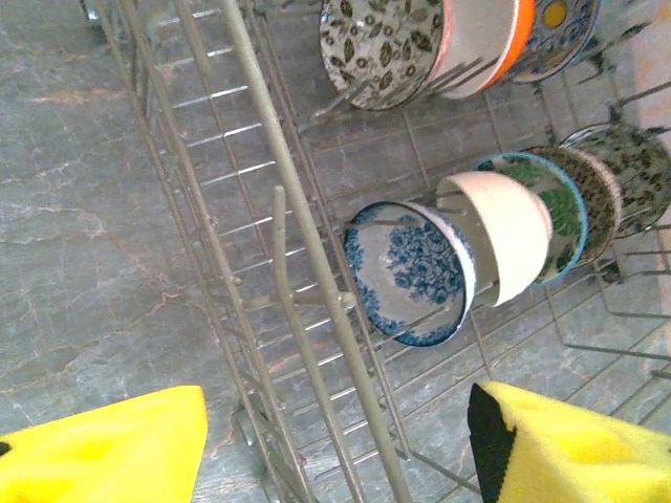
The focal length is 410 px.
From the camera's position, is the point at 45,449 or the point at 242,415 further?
the point at 242,415

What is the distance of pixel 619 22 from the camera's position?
608mm

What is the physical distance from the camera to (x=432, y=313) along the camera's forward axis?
0.322 metres

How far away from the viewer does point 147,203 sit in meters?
0.316

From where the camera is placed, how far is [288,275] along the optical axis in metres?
0.358

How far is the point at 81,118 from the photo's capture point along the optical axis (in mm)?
302

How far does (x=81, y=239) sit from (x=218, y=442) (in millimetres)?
185

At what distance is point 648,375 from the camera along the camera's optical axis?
556mm

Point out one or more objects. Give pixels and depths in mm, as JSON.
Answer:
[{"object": "orange bowl", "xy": [500, 37], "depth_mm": 308}, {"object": "leaf-patterned bowl", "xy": [377, 47], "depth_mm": 360}, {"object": "blue-white bowl", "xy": [408, 274], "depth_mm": 340}]

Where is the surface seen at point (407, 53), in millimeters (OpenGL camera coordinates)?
(65, 168, -346)

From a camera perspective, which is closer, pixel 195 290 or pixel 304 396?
pixel 195 290

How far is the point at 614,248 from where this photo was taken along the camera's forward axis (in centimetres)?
55.1

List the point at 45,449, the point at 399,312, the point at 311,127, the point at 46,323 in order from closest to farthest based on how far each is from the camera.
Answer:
the point at 45,449, the point at 46,323, the point at 399,312, the point at 311,127

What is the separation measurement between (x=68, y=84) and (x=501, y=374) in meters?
0.481

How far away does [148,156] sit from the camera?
0.319 metres

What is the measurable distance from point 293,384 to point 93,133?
0.251 metres

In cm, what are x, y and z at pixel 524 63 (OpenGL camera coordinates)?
(19.8, 19.3, -41.6)

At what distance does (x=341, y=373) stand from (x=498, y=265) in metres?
0.165
